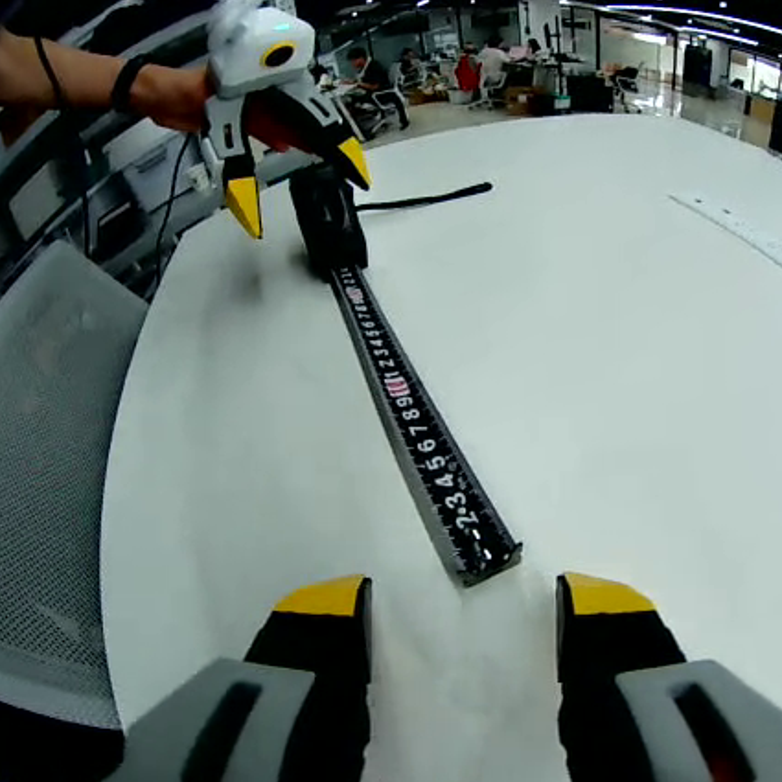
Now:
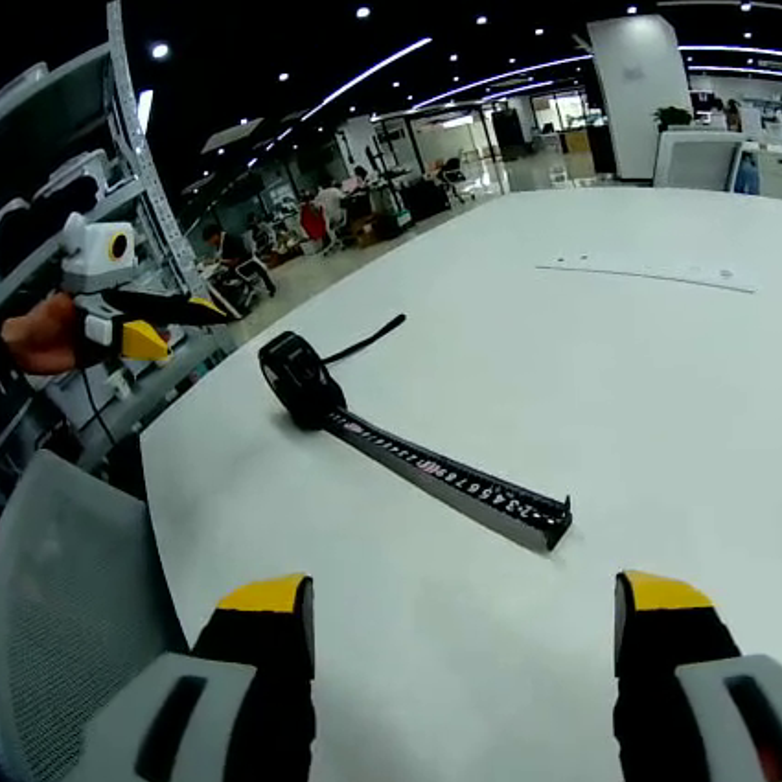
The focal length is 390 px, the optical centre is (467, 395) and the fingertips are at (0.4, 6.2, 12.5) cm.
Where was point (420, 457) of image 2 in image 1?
[396, 366]
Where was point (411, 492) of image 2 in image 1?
[367, 404]
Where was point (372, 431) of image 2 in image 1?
[370, 307]
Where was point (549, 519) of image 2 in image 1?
[485, 550]
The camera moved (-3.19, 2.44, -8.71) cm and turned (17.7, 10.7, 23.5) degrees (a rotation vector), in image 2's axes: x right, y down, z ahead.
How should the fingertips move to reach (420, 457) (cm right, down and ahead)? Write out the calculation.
In image 1: (396, 366)
Lens distortion: small
Corrected for the turn = (396, 366) rotated by (-17.7, -10.7, -23.5) degrees = (334, 537)
Parallax in x = 334 - 420 = -86 px
Pixels from centre = 334 - 467 = -133 px
Depth = (focal length * move right - pixels from centre * move ahead) / parallax = (390 * (-3.19) - (-133) * (-8.71)) / (-86) = (-1244.1 - 1158.43) / (-86) = -2402.53 / (-86) = 27.9 cm
Right of the camera = (x - centre x) * depth / focal length = (420 - 467) * 27.9 / 390 = -3.4 cm
Down from the camera = (y - centre y) * depth / focal length = (457 - 395) * 27.9 / 390 = 4.4 cm
Offset = (right, down, depth) - fingertips = (-3.4, 4.4, 27.9) - (0.4, 6.2, 12.5) = (-3.8, -1.8, 15.4) cm
If I closed now, would that point be between the fingertips? no
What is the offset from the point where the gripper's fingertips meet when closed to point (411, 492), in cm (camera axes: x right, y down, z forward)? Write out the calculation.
In image 1: (367, 404)
Lens distortion: small
Corrected for the turn = (367, 404) rotated by (-17.7, -10.7, -23.5) degrees = (316, 594)
Parallax in y = 594 - 492 = 102 px
Pixels from centre = 594 - 395 = 199 px
Depth = (focal length * move down - pixels from centre * move ahead) / parallax = (390 * 2.44 - 199 * (-8.71)) / 102 = (951.6 - (-1733.29)) / 102 = 2684.89 / 102 = 26.3 cm
Right of the camera ~ -3.9 cm
Down from the camera ~ 6.7 cm
Offset = (right, down, depth) - fingertips = (-3.9, 6.7, 26.3) - (0.4, 6.2, 12.5) = (-4.3, 0.5, 13.8) cm
If I closed now, would that point be between the fingertips? no
